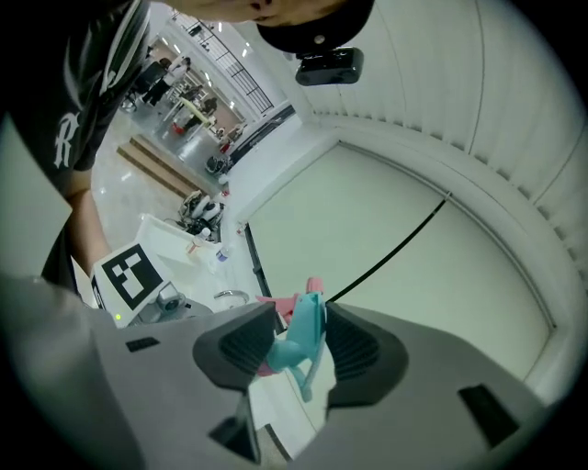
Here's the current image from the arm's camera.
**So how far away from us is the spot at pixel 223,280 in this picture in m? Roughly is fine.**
Around 0.8 metres.

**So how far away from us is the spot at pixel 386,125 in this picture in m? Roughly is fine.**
Around 1.3 metres.

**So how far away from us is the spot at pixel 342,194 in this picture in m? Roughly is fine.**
Around 1.6 metres.

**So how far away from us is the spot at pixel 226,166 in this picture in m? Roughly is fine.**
Around 3.8 metres.

